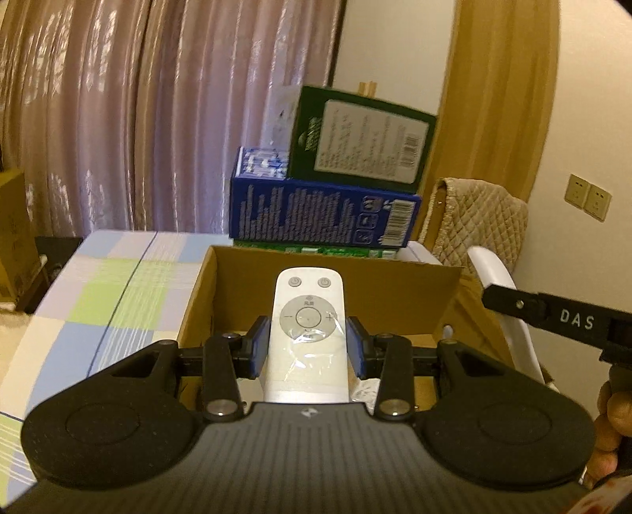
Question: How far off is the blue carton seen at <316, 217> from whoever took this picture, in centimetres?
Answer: 40.8 centimetres

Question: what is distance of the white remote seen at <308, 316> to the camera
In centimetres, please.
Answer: 15.6 centimetres

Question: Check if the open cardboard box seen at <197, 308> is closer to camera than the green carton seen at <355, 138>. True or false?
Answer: true

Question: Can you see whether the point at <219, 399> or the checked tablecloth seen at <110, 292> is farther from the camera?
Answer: the checked tablecloth seen at <110, 292>

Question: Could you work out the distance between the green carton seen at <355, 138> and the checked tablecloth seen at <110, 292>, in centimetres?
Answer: 42.9 centimetres

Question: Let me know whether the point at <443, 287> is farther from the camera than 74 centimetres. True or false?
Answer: false

